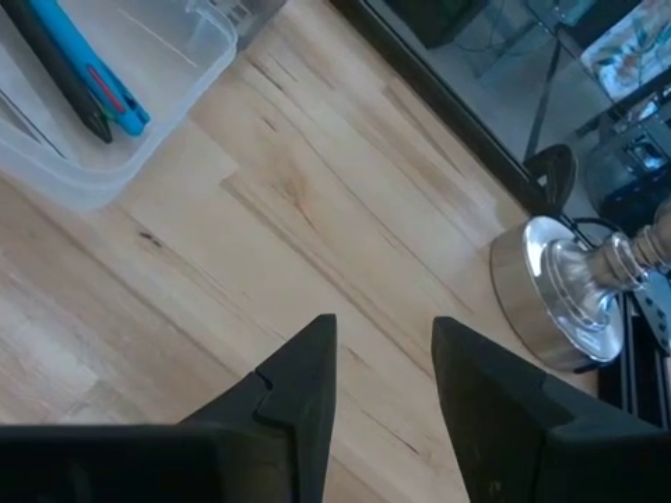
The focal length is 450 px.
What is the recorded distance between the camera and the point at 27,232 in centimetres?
18.1

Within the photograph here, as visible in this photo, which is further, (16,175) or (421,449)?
(421,449)

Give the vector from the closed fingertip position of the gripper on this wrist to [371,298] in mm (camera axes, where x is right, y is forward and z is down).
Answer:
(8, 161, 8)

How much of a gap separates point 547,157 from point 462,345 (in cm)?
45.8

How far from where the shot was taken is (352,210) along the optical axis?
0.30 metres

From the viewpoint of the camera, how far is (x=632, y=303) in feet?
1.42

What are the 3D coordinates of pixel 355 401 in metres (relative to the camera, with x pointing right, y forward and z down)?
(0.010, 0.230, 0.077)

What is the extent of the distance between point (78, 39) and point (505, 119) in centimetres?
289.9

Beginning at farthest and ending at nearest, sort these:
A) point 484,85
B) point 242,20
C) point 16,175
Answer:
point 484,85 > point 242,20 > point 16,175

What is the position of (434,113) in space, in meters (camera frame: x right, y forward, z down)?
(0.092, 0.423, -0.128)

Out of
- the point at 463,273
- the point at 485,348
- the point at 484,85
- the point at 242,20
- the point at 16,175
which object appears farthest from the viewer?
the point at 484,85

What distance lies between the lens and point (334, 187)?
298 millimetres

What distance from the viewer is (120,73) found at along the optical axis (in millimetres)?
236

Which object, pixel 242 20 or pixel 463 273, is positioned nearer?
pixel 242 20

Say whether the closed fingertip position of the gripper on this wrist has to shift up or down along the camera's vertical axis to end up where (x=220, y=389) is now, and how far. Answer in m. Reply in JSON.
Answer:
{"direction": "down", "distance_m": 0.040}

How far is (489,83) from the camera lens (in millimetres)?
2891

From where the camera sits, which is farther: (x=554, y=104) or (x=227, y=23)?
(x=554, y=104)

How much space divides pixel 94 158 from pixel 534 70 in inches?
152.38

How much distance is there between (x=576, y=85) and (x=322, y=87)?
13.272ft

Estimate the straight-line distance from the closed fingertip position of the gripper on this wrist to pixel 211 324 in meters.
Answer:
0.12

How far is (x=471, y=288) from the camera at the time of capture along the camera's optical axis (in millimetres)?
332

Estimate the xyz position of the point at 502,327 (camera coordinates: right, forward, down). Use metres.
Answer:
(0.123, 0.331, 0.056)

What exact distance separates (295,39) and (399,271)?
0.20 m

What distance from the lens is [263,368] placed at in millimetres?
76

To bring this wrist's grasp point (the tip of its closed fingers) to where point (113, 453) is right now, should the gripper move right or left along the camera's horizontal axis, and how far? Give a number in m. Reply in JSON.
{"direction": "left", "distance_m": 0.030}

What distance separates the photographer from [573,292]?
1.094 ft

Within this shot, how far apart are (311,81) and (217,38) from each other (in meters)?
0.10
